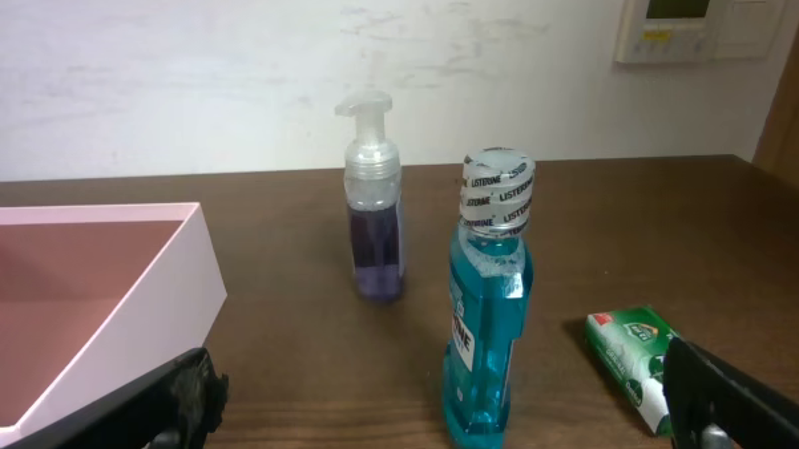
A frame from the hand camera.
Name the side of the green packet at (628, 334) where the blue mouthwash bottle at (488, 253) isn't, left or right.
right
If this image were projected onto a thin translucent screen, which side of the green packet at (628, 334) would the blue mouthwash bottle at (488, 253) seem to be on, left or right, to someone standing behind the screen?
right
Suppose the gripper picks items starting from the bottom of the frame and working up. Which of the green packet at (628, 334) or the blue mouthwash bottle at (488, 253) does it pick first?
the green packet
